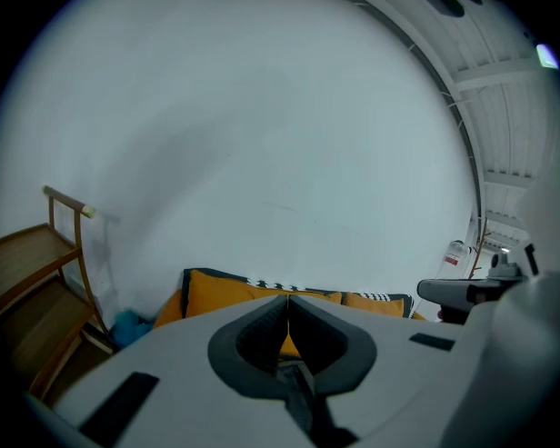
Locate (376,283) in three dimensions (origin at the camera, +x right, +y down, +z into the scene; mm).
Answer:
(572, 352, 671)

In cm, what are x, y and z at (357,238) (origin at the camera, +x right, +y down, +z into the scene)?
(35.1, 6.5, 56.7)

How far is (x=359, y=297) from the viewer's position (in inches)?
20.35

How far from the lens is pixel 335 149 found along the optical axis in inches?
18.13

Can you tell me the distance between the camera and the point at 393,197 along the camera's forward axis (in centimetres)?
57.7

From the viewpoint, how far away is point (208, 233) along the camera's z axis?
422 millimetres

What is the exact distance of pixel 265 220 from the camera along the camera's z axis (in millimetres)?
457

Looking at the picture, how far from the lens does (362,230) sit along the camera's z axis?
1.849 feet

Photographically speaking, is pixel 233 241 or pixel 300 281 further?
pixel 300 281

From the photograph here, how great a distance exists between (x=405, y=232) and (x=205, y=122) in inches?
43.82

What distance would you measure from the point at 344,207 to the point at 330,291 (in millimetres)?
392

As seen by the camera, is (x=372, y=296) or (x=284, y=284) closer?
(x=284, y=284)

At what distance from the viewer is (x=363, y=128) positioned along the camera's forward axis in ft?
1.53

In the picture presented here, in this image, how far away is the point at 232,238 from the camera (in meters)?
0.44

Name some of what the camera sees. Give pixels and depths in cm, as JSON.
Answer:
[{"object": "orange cushions", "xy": [219, 293], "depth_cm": 32.9}]

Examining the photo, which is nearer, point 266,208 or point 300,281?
point 266,208

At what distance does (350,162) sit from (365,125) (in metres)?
0.21

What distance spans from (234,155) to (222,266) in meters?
0.37
